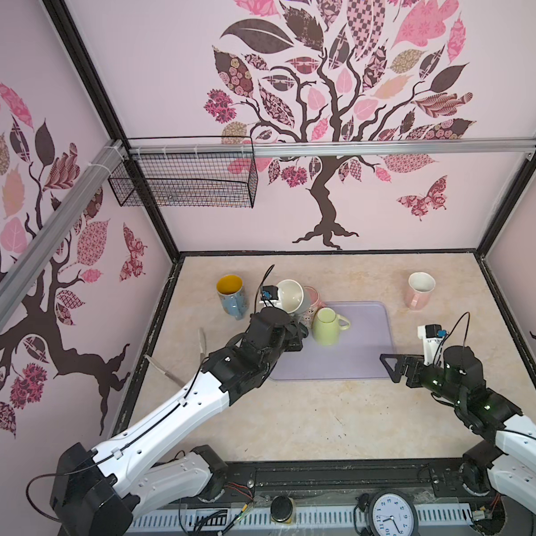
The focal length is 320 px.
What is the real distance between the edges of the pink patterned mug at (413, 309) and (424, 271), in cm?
12.8
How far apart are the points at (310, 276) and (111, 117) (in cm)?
73.5
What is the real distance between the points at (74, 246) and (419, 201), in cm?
102.6
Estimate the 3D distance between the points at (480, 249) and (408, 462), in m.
0.832
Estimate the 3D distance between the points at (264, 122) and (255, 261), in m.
0.500
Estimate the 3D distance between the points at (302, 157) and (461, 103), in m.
0.455
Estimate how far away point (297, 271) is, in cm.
119.4
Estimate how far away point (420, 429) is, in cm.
84.2
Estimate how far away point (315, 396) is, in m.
0.897
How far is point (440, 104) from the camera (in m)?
0.871
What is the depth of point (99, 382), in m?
0.850
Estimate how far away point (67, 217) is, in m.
0.698
